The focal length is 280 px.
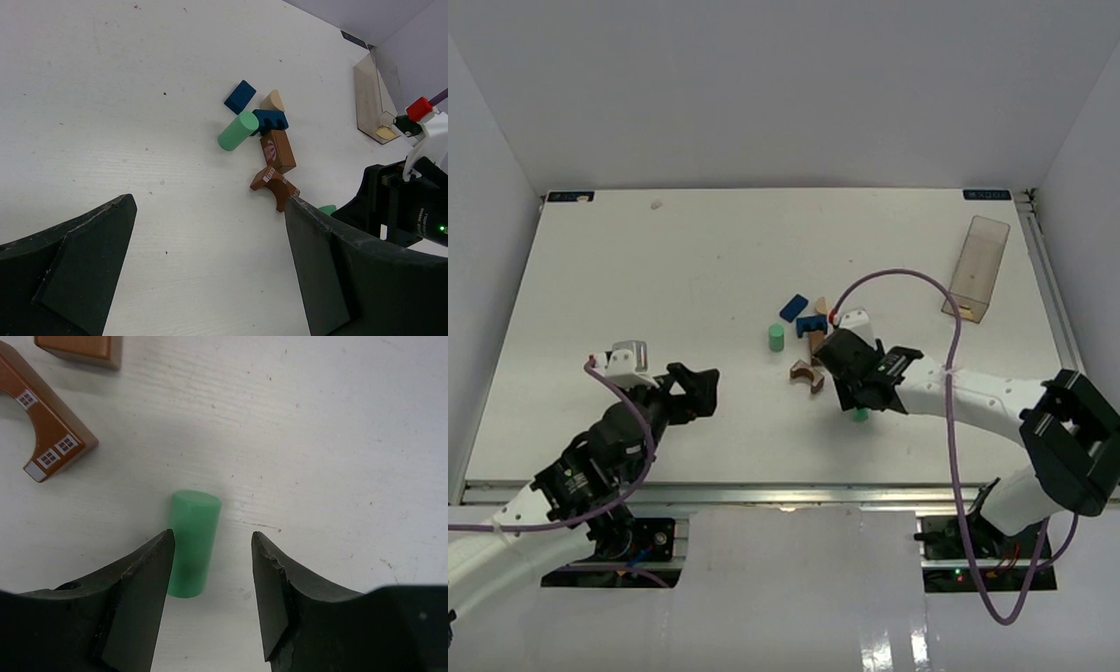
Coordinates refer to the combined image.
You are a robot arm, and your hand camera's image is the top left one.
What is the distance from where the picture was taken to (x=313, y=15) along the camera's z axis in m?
0.72

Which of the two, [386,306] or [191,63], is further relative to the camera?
[191,63]

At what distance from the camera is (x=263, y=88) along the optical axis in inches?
19.19

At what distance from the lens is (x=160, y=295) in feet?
0.90

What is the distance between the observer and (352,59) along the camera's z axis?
0.72 m

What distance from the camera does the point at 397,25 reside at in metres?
0.78

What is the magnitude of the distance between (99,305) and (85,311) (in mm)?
11

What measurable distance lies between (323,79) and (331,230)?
0.58 m

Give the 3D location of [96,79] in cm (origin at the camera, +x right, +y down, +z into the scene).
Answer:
(-15.2, -11.3, 33.8)

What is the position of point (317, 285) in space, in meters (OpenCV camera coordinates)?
(0.037, 0.043, 0.101)

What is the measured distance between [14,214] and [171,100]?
225 millimetres

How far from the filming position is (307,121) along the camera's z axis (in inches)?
20.02

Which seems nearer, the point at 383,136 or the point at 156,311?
the point at 156,311

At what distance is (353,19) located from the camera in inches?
29.42

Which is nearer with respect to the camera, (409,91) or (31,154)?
(31,154)

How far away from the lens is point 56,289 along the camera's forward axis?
80 mm

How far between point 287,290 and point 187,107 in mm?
279

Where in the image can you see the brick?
[278,149]
